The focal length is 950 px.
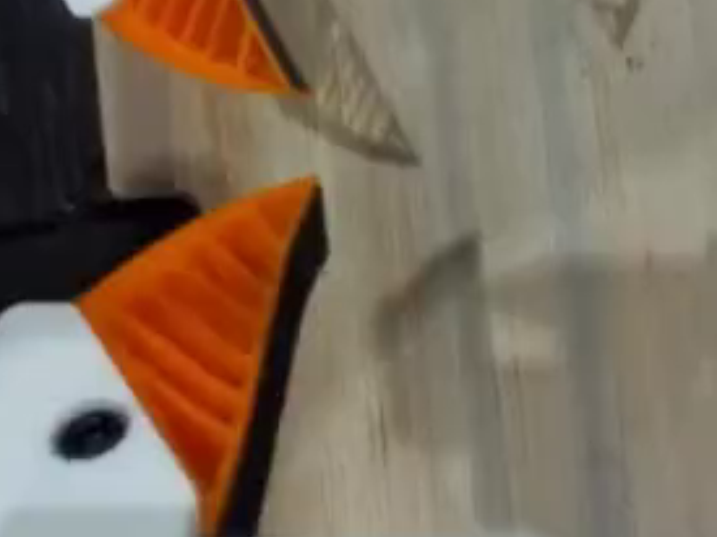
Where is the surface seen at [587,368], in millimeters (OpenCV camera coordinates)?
(99, 44, 409)

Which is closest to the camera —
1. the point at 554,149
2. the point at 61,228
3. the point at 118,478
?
the point at 118,478

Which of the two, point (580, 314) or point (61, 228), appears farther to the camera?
point (580, 314)

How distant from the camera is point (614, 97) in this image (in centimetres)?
39.8

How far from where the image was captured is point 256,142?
1.439ft

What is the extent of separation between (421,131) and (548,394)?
129 mm

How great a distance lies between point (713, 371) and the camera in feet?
1.300

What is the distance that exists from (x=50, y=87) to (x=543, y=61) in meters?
1.077

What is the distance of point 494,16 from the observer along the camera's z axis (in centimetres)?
40.9

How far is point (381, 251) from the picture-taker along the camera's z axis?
0.428 m

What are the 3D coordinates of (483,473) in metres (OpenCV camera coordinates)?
(0.055, 0.090, 0.423)

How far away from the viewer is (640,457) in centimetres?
40.6

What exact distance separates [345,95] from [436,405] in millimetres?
144

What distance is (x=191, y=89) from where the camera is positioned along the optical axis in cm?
44.4

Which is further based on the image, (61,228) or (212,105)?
(212,105)

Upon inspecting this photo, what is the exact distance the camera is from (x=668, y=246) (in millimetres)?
397

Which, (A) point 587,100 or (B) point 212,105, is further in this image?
(B) point 212,105

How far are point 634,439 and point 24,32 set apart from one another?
1.181 m

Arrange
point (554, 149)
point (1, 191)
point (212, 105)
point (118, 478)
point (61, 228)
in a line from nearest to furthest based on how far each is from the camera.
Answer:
point (118, 478) < point (61, 228) < point (554, 149) < point (212, 105) < point (1, 191)

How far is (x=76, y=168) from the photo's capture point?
52.72 inches

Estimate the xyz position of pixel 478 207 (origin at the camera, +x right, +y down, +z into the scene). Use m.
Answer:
(0.053, -0.027, 0.416)

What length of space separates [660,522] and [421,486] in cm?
10.5

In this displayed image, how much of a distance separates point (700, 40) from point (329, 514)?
0.265 m
